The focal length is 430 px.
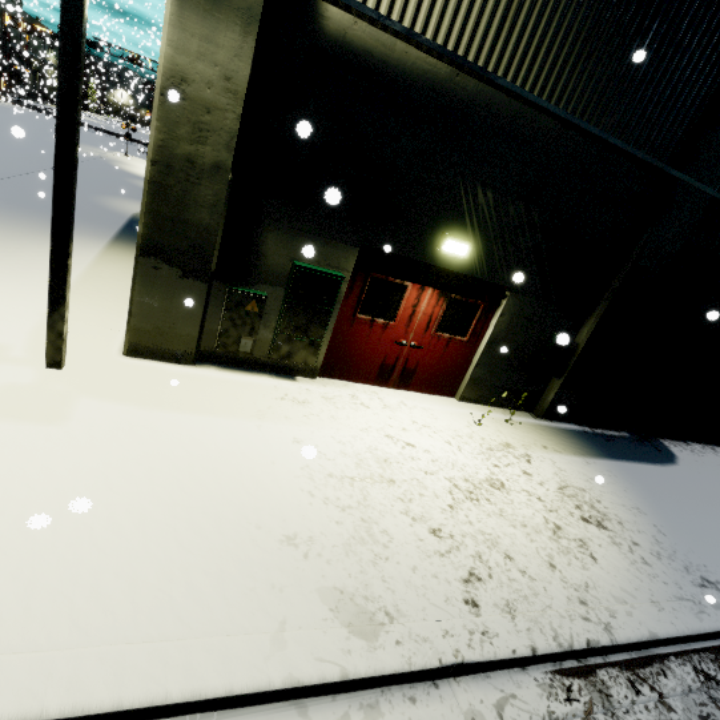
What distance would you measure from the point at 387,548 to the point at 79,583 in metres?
2.66

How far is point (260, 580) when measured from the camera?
340cm

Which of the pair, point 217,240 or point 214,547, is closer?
point 214,547

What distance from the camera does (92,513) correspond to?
3.41 m

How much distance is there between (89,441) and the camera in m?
4.14

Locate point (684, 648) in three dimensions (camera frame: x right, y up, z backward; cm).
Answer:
(347, -312, -469)

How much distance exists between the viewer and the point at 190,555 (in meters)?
3.38

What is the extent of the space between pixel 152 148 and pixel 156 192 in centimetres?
48

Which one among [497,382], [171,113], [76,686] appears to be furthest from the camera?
[497,382]

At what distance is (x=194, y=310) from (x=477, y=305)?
4.84 metres

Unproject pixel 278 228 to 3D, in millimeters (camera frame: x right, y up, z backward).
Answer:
(-1156, 1838, -5996)

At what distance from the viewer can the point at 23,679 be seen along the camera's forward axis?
2.26m

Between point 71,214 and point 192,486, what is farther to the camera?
point 71,214

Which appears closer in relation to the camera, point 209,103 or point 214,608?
point 214,608

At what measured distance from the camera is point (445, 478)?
228 inches

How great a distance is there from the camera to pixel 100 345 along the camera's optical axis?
5.90m

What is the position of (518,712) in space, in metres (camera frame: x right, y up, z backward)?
(1.25, -2.82, -3.38)

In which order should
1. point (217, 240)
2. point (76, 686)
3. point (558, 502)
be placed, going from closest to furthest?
point (76, 686) < point (217, 240) < point (558, 502)

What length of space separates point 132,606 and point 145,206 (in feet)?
14.5

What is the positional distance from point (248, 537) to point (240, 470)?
2.96 ft

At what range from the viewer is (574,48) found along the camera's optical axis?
627 cm

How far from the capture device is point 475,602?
3.99 metres

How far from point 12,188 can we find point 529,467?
52.0ft
